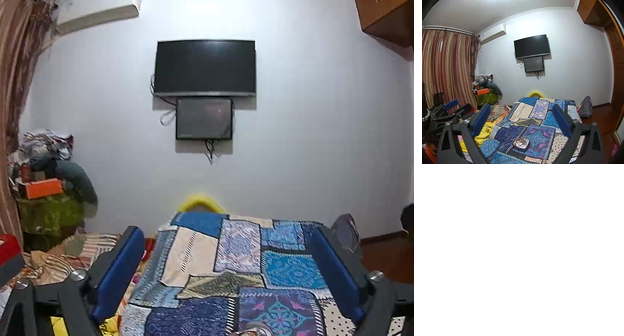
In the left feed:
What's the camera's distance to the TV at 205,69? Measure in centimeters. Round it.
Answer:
~150 cm.
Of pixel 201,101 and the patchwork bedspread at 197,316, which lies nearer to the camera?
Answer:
The patchwork bedspread at 197,316.
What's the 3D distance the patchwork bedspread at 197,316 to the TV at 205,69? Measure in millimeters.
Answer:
~1488 mm.
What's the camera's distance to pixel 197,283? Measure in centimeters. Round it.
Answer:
~63 cm.
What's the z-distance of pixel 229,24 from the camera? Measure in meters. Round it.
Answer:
~1.51 m.
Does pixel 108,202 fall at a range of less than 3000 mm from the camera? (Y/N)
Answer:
Y.
